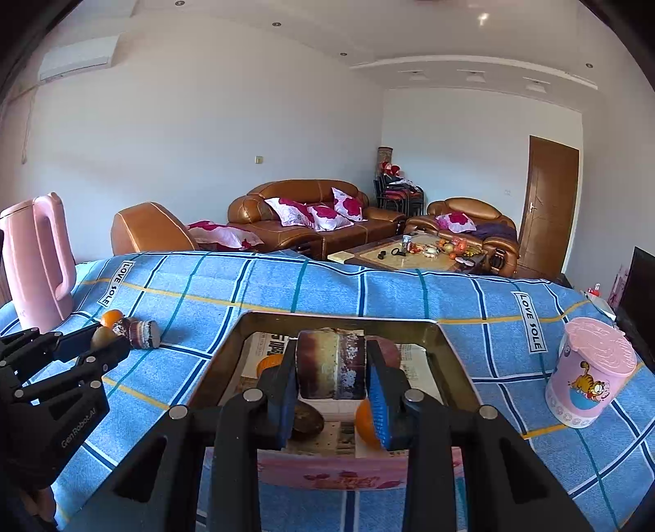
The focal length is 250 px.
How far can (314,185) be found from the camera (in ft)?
9.592

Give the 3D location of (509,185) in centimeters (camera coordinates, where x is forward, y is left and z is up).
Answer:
(301.1, -282.8, 152.2)

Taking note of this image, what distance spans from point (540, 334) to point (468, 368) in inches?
5.15

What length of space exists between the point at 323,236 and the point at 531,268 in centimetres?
348.3

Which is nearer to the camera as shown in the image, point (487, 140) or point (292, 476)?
point (292, 476)

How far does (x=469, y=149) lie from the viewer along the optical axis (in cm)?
322.0

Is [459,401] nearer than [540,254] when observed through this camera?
Yes

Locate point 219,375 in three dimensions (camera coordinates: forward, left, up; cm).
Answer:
(18.6, 9.3, -7.9)

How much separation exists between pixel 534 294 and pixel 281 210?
7.228ft

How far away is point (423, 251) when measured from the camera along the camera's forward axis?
1.779 m

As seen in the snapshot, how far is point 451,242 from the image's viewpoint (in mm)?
1891

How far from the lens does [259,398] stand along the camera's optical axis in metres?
0.074

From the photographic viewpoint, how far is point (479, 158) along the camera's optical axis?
3.174 meters

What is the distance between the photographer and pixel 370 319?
0.248 meters

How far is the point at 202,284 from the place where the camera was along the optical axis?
1.038 feet

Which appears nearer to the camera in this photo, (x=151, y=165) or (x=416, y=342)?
(x=416, y=342)

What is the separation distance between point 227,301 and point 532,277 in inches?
159.31
